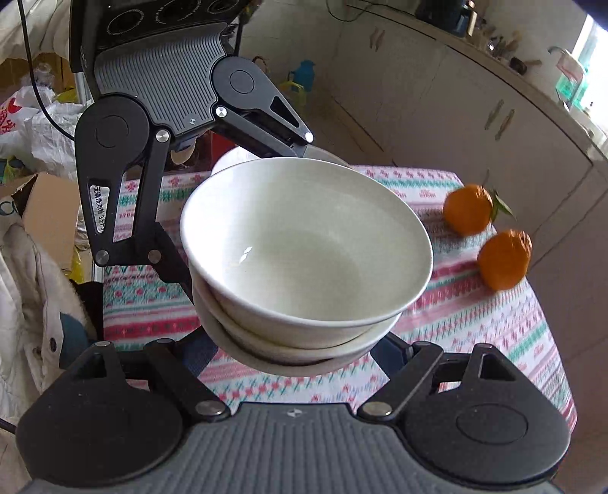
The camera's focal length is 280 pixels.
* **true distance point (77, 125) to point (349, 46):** 1798 millimeters
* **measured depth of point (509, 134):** 707 millimeters
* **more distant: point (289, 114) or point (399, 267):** point (289, 114)
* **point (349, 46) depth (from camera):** 1331 millimeters
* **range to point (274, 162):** 140 millimeters
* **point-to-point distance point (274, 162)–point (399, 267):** 81 millimeters
